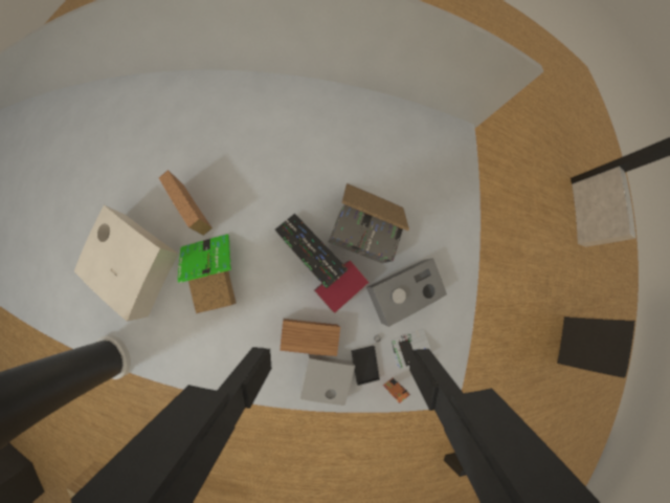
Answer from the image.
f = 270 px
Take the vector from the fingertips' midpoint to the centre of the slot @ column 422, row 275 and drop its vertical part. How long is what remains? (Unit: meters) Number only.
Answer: 0.21
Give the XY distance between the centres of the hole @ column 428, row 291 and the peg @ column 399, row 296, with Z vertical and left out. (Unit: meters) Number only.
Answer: 0.06
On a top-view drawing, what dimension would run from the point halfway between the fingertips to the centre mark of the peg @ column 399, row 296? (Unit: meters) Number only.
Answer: 0.15
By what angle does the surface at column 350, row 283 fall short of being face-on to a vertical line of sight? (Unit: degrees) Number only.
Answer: 0
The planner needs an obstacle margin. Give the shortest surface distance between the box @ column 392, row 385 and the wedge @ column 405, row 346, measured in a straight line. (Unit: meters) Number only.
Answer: 0.02
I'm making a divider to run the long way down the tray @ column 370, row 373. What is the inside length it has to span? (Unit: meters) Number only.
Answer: 0.06
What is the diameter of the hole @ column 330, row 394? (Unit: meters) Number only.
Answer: 0.02
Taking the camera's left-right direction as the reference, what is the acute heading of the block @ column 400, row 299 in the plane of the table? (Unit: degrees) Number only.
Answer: 23
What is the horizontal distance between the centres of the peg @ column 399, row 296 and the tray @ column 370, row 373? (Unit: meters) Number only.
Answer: 0.14
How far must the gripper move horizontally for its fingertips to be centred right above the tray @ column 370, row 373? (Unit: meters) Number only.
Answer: 0.15
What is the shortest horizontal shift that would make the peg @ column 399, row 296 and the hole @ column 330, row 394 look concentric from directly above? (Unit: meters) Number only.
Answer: 0.21
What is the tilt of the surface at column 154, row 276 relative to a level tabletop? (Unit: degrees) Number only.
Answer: 90
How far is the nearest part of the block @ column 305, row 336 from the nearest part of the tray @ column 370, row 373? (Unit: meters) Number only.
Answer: 0.03
